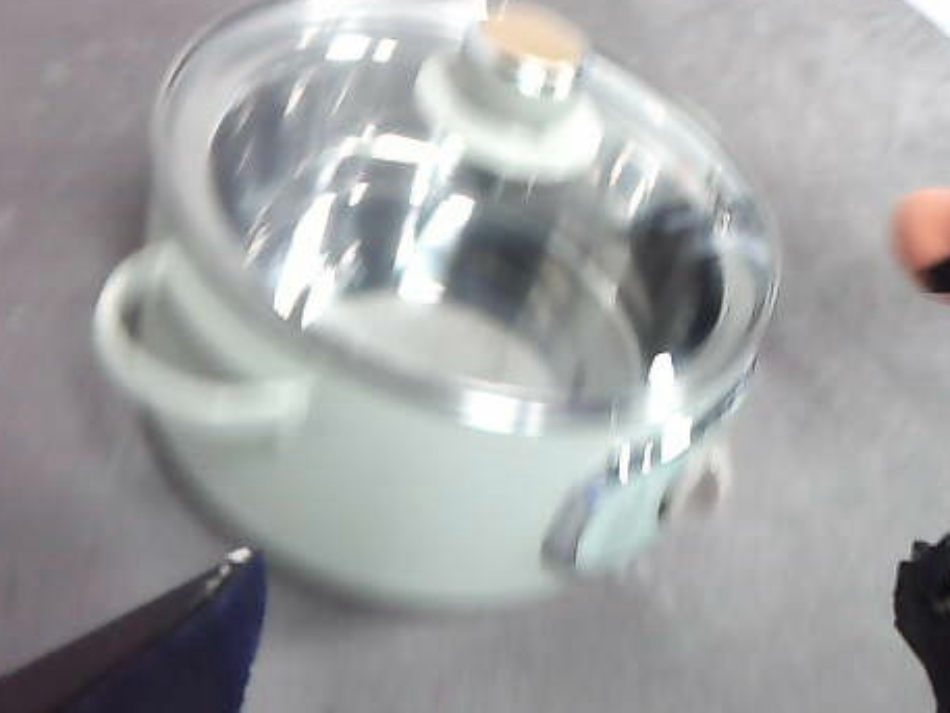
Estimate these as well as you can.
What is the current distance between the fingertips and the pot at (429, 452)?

17.1 centimeters.

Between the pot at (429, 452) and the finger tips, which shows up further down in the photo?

The finger tips.

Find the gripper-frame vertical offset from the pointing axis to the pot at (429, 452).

5.1 centimeters down.

